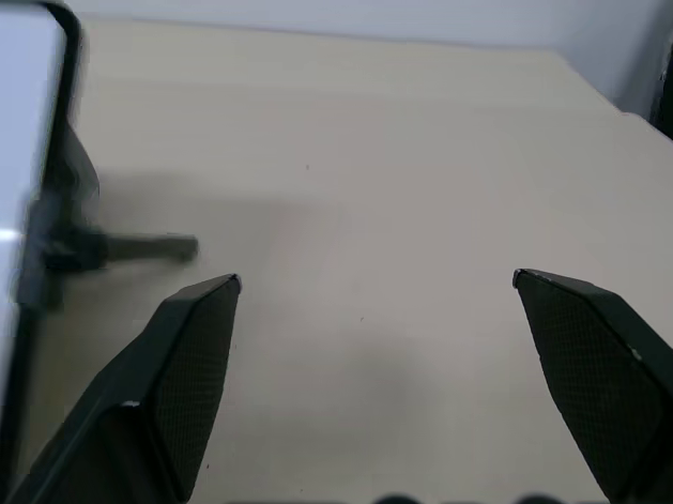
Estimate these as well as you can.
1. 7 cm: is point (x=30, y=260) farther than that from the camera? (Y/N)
Y
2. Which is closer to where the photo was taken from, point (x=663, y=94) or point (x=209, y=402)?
point (x=209, y=402)
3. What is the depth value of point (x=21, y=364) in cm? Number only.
10.7
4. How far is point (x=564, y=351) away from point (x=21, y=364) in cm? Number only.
12.8
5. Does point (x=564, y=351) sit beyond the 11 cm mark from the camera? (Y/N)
N
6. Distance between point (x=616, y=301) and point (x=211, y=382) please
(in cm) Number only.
7.7
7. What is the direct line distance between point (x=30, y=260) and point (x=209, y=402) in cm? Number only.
6.9
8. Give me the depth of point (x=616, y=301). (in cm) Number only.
7.6
